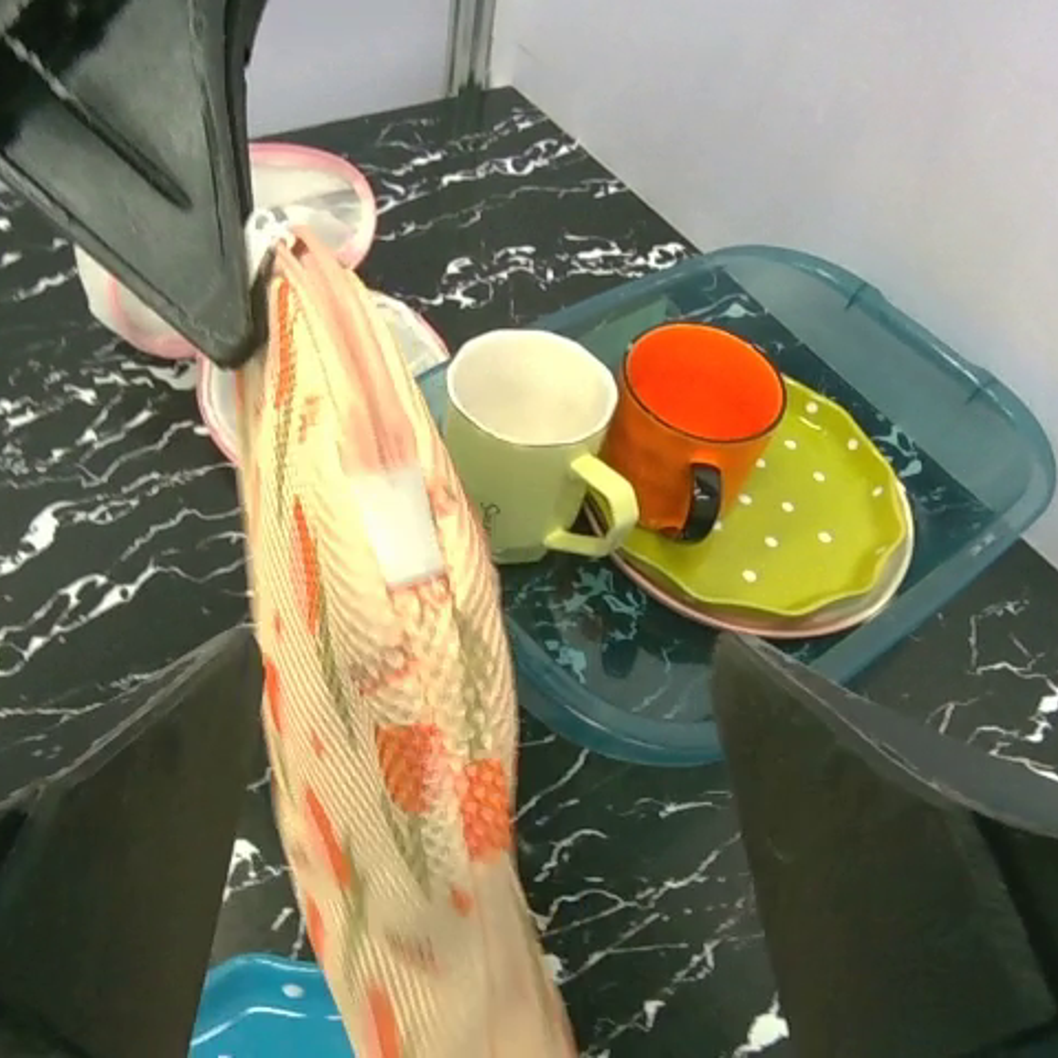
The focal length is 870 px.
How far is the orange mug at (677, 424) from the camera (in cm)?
45.2
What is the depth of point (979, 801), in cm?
7.6
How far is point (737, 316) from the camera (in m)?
0.655
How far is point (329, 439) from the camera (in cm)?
17.1
